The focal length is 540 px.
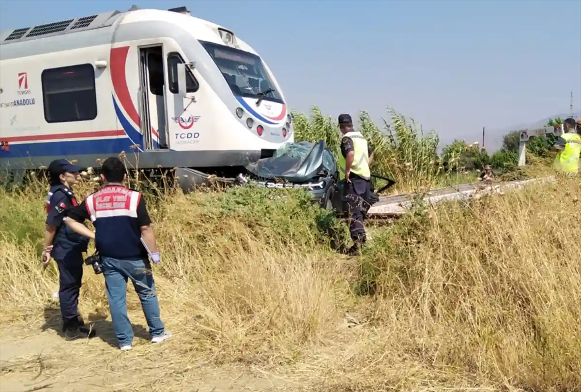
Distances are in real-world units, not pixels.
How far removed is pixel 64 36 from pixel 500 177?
776 cm

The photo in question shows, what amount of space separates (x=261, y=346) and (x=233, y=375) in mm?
355

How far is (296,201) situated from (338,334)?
93.2 inches

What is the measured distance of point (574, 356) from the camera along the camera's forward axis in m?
3.16

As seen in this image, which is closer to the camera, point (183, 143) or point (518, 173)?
point (518, 173)

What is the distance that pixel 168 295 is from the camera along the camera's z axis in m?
5.26

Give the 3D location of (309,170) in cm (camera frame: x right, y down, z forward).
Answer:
(29, -39, 827)

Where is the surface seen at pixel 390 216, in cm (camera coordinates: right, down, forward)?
(122, 24, 662)

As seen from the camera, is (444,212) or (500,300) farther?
(444,212)

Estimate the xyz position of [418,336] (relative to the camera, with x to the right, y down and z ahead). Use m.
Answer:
(0.91, 1.00, 3.88)

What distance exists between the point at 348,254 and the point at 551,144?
8.95 m

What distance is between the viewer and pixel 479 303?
12.8 feet

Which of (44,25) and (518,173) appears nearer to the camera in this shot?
(518,173)

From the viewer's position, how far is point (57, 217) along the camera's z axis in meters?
4.74

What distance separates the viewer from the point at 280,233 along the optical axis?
5945 mm

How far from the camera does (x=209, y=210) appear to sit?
630 centimetres

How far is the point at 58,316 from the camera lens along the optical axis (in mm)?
5414

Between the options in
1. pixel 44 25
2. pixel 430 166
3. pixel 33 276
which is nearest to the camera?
pixel 33 276

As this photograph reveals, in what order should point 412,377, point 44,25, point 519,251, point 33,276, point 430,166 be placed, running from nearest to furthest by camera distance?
1. point 412,377
2. point 519,251
3. point 33,276
4. point 430,166
5. point 44,25

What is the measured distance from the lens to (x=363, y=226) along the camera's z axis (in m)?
5.97

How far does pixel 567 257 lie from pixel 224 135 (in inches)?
217

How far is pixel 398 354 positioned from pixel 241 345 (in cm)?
115

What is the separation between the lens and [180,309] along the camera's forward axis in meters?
4.92
